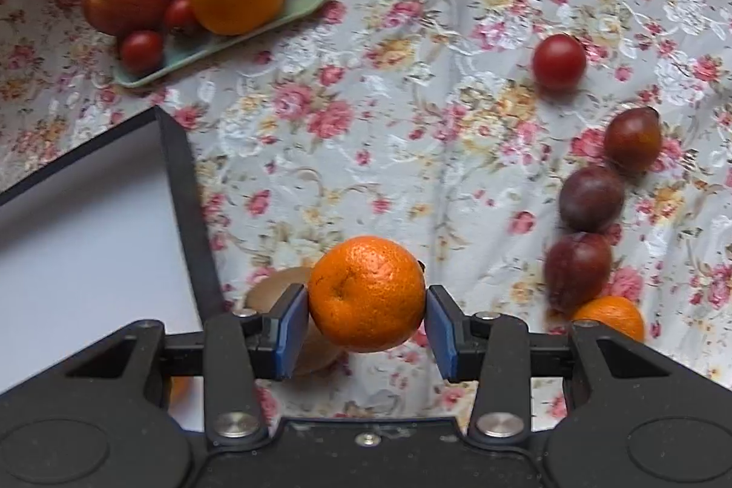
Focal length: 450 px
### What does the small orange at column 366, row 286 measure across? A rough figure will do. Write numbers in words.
Three centimetres

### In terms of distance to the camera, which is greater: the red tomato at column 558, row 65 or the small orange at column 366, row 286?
The red tomato

